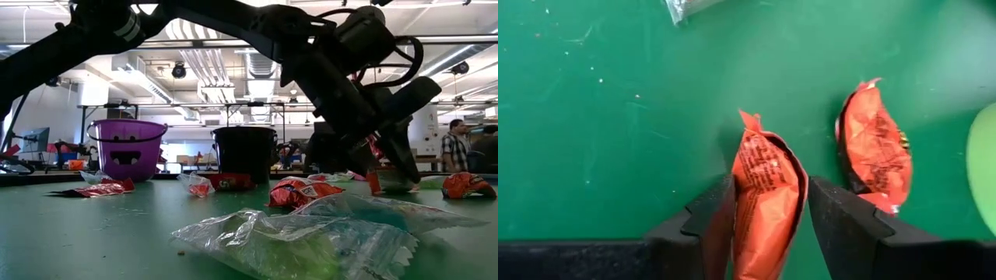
[INFO] the orange-wrapped candy at (766,186) from gripper fingertips: 15 millimetres
